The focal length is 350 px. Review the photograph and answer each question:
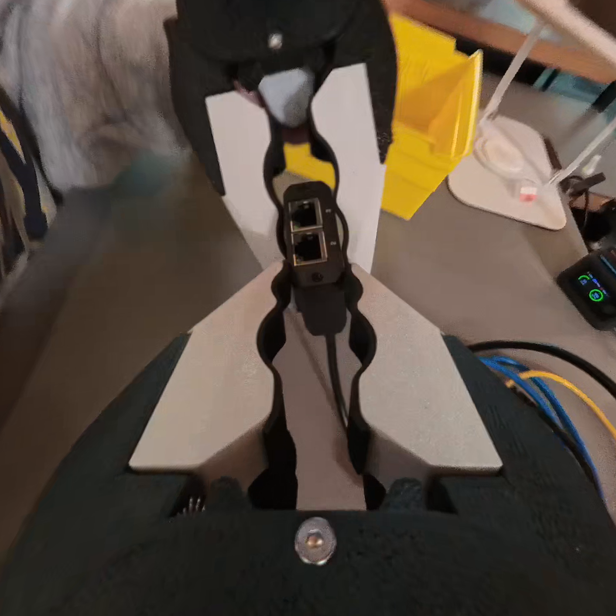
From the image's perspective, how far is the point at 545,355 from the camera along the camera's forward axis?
343 mm

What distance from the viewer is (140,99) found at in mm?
238

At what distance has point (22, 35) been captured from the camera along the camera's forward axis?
0.225m

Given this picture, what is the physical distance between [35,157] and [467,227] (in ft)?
1.371

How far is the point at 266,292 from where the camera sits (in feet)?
0.371

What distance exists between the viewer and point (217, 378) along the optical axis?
3.27 inches

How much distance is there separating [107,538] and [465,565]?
0.173ft

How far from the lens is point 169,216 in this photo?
0.330m

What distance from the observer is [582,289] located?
36.9cm

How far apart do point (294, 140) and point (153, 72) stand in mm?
114

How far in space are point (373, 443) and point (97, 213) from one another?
0.335 m

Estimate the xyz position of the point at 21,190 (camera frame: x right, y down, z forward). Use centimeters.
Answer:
(-20.0, -8.3, 25.0)

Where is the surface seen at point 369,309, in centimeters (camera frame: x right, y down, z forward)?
(1.9, 0.0, 10.5)

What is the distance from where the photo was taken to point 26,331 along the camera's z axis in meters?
0.259

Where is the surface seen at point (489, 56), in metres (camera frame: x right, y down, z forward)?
(0.334, -0.462, 0.618)

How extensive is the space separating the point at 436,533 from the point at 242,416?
0.133 feet

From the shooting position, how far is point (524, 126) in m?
0.542
